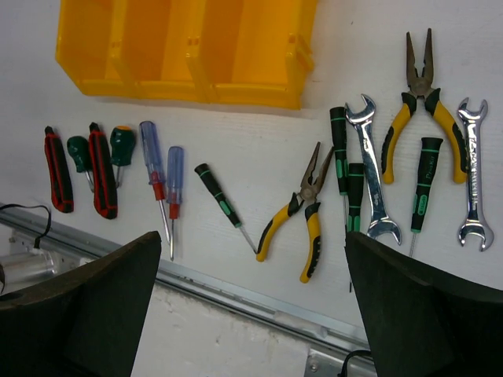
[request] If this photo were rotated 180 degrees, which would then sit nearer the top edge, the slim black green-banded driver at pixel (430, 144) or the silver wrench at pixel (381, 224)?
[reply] the silver wrench
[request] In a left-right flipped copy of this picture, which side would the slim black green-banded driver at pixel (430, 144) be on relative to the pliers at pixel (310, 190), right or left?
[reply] left
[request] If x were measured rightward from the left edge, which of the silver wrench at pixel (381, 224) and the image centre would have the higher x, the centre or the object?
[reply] the object
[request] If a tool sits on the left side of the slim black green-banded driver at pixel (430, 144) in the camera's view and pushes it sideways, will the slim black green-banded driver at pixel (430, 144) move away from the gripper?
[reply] yes
